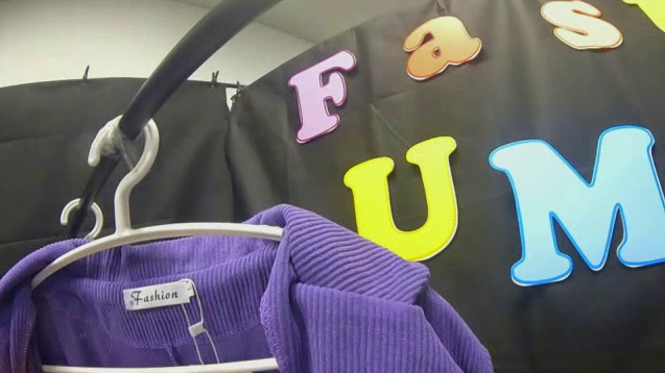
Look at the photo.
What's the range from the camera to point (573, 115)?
Around 54.2 centimetres
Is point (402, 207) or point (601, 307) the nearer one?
Point (601, 307)
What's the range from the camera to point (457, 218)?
Around 63.8 centimetres
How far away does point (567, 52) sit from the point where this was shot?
Around 58.2 centimetres
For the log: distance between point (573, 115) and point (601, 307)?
Around 43.0 centimetres
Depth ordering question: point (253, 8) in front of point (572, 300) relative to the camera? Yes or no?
Yes
